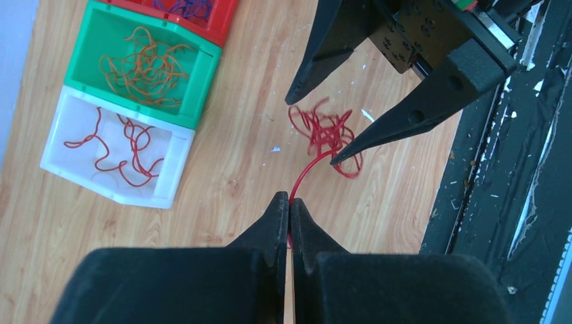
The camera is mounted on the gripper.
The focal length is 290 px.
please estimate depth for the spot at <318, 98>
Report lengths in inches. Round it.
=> 16 in.
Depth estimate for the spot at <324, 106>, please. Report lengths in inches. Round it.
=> Maybe 16 in.
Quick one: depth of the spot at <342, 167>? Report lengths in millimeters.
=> It's about 403 mm away.
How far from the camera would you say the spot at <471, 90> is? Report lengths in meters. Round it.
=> 0.12 m from the camera.
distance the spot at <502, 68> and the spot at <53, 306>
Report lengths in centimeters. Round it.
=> About 68 cm apart.
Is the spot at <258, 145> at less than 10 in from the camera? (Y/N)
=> N
